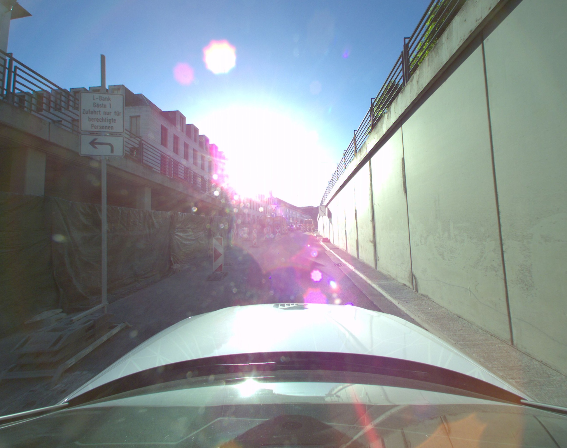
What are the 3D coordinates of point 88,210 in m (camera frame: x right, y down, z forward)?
(-3.76, -0.22, 4.00)

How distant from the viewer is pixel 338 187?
1145cm

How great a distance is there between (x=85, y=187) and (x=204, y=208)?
8059 mm

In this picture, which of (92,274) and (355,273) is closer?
(92,274)

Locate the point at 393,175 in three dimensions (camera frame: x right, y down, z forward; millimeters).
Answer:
(2568, -1117, 5147)

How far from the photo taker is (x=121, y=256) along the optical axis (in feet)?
16.2

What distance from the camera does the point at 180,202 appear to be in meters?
14.0

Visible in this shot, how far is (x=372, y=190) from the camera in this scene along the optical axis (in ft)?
21.6

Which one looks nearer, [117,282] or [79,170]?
[117,282]

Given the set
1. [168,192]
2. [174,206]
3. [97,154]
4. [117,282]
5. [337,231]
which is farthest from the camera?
[174,206]

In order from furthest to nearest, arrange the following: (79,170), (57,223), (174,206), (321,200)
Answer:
(321,200)
(174,206)
(79,170)
(57,223)

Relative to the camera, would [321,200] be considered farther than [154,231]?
Yes

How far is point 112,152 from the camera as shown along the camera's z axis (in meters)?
3.11

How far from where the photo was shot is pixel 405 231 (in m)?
4.65

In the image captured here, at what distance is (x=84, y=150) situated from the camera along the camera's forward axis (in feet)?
10.2

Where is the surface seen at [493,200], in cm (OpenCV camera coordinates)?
(251, -27, 259)

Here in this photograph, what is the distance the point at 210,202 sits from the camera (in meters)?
14.8

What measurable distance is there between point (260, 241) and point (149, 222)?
13.6 meters

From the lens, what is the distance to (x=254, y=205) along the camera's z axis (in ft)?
206

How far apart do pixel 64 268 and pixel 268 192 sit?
74.3m

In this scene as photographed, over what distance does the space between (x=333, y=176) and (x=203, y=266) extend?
9616 millimetres

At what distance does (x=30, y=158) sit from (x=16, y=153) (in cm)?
132

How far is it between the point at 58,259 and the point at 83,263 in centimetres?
56
